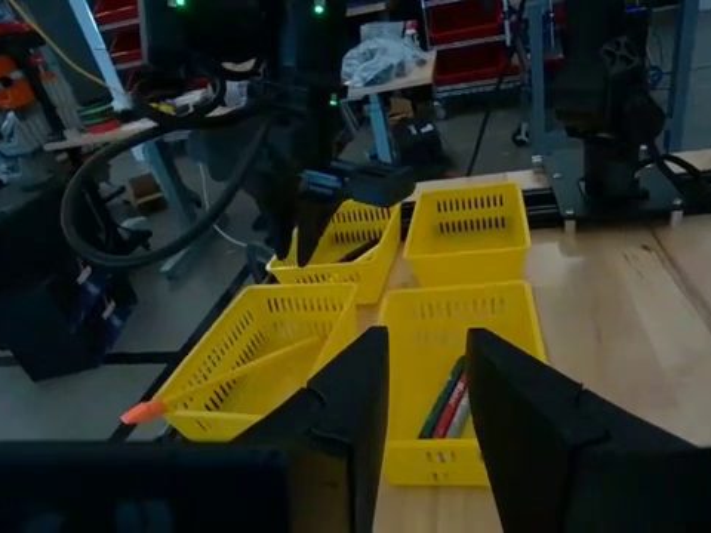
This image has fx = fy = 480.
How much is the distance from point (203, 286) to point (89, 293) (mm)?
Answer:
507mm
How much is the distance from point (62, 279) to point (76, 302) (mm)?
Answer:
105mm
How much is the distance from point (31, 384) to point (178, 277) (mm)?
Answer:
792mm
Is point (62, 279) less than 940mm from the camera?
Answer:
no
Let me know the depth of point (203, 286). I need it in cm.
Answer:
Approximately 241.0cm.
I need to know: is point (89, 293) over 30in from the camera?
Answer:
yes
